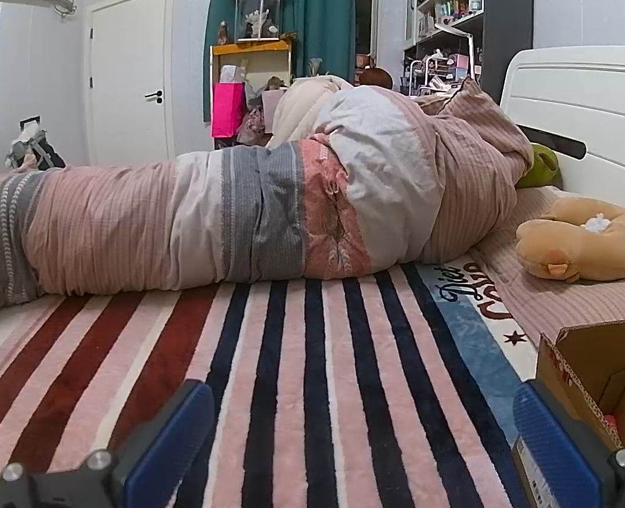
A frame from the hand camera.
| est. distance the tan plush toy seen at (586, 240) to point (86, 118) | 3.701 meters |
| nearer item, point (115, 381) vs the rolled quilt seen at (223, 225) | point (115, 381) |
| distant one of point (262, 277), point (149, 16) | point (149, 16) |
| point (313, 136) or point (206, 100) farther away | point (206, 100) |
